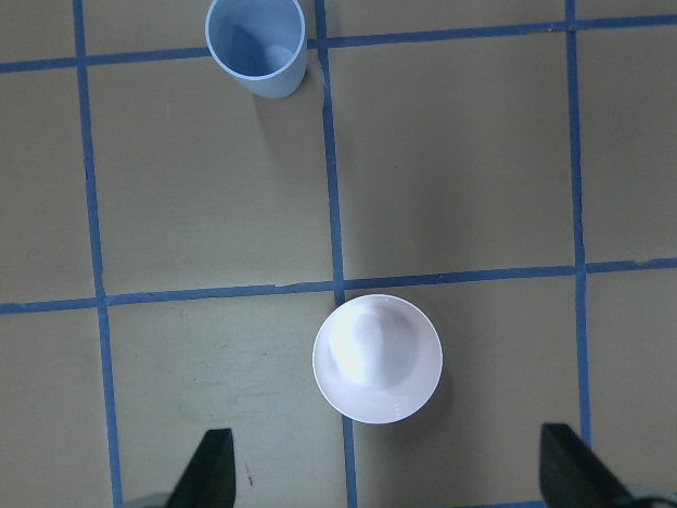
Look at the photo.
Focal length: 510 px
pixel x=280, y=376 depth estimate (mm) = 506
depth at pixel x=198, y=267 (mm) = 504
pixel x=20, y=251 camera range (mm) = 509
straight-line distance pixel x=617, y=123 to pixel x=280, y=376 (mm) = 407
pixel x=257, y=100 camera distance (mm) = 489
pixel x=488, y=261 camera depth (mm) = 493
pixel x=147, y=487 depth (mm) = 519
